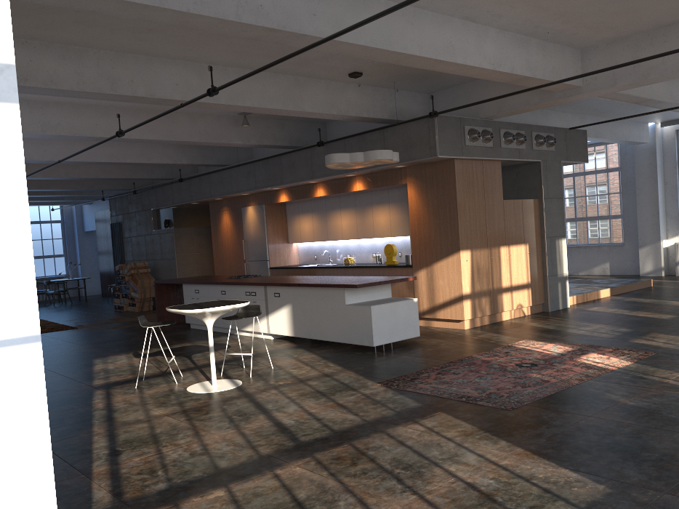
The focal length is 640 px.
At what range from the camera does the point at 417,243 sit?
10.8 metres

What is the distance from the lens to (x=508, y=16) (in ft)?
23.8

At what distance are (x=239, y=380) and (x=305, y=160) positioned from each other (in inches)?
223

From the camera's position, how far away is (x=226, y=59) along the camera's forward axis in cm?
832

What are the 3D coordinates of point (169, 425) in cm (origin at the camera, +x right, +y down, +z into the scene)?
(-156, 157, 598)

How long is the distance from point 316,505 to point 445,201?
22.9ft

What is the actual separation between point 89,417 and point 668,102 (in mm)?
9984

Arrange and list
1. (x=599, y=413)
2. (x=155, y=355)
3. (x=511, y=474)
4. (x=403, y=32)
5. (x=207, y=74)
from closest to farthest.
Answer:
(x=511, y=474), (x=599, y=413), (x=403, y=32), (x=207, y=74), (x=155, y=355)

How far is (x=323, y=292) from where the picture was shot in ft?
30.9

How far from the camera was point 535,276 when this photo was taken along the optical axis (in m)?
11.3

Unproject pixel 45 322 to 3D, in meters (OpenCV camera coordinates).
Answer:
(-7.18, 1.67, 16.10)

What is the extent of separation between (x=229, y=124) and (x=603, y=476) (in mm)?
9601

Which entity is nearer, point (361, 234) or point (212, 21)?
point (212, 21)

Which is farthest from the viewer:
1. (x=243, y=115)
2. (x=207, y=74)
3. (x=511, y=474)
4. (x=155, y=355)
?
(x=243, y=115)

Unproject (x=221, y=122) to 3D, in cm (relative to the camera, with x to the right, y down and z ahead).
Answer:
(-214, -240, 1187)

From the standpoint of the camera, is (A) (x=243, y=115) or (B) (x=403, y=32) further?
(A) (x=243, y=115)

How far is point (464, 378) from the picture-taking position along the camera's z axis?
683cm

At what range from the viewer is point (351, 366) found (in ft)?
26.2

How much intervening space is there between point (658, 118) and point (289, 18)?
1291 centimetres

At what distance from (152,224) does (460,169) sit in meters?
10.5

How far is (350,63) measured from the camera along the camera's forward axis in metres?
8.86

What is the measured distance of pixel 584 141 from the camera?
12.3 metres
